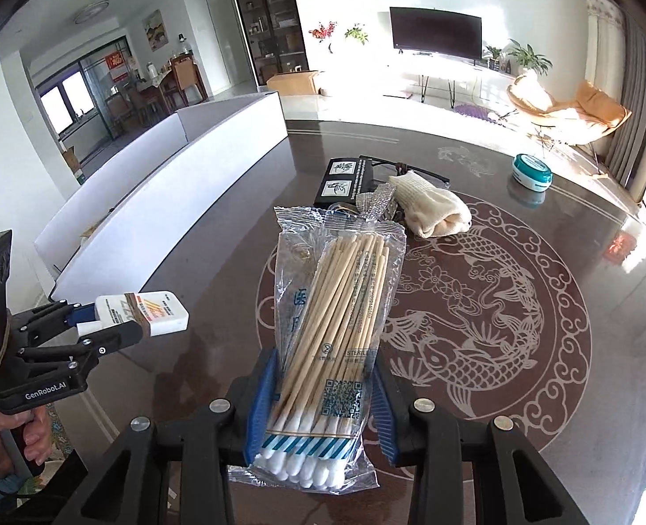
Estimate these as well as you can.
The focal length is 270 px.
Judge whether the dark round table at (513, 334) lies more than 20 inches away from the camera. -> No
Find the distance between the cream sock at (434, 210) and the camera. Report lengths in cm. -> Approx. 26.7 centimetres
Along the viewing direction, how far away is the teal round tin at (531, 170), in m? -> Approx. 0.323 metres
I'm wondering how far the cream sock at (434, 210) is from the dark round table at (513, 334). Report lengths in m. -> Approx. 0.149 metres
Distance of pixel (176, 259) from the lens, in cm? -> Approx. 32.6 centimetres
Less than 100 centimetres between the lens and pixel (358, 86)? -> No
